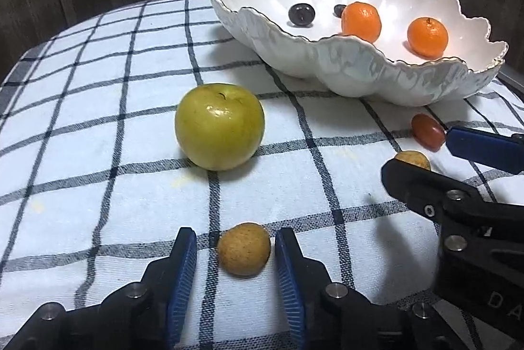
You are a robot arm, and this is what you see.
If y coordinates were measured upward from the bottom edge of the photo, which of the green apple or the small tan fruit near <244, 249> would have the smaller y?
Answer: the small tan fruit
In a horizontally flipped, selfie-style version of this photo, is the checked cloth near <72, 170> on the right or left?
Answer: right
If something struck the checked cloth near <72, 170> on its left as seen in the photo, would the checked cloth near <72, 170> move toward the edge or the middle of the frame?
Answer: the middle
